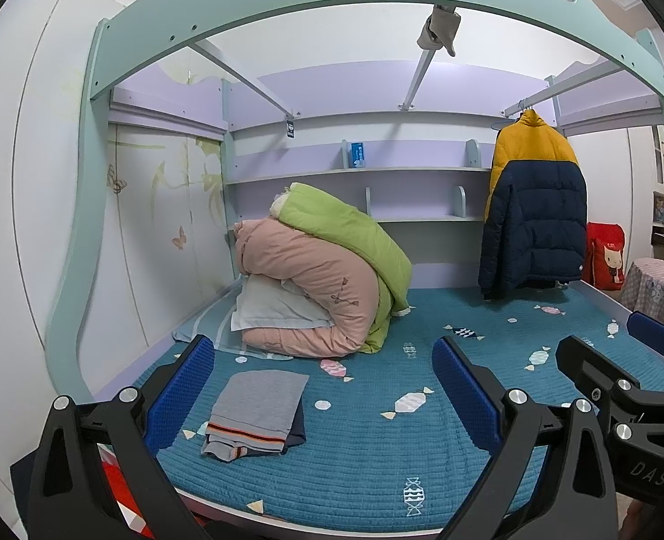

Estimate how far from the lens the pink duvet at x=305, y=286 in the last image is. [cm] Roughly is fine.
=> 89 centimetres
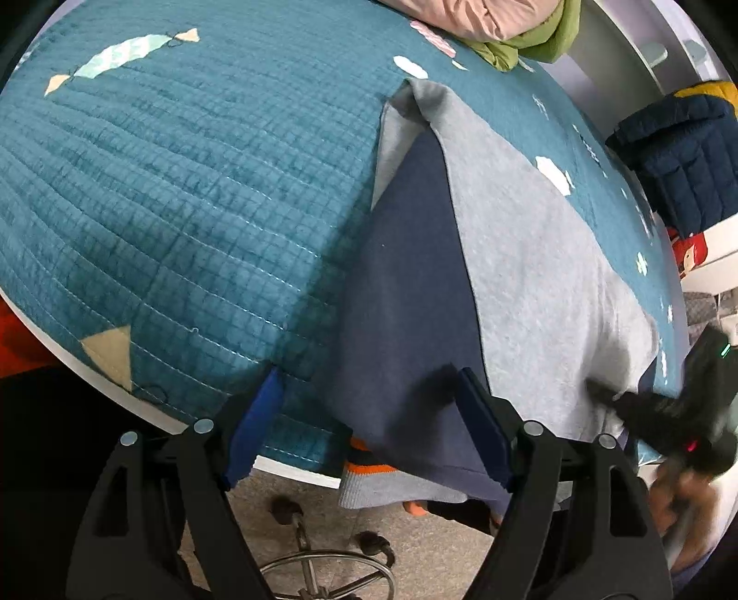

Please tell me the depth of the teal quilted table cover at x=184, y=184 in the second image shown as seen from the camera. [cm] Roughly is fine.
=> 11 centimetres
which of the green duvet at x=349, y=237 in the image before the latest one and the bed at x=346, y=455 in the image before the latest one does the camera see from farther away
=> the green duvet
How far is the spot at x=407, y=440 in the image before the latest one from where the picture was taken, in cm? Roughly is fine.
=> 53 centimetres
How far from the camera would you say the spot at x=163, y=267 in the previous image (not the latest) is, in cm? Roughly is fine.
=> 89 centimetres
